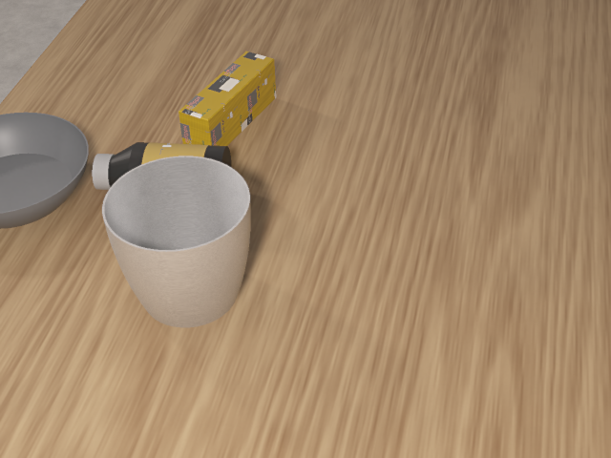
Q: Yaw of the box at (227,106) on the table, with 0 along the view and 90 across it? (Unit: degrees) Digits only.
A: 30
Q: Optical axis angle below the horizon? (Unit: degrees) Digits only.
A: 42
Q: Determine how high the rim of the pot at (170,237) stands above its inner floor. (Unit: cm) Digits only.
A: 8.8
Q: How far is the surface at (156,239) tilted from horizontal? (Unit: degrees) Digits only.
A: 77
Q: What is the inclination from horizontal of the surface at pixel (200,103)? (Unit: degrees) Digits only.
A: 0
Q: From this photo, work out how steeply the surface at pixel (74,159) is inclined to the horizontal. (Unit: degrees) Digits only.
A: 52
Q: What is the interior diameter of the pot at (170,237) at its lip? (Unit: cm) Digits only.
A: 9.8
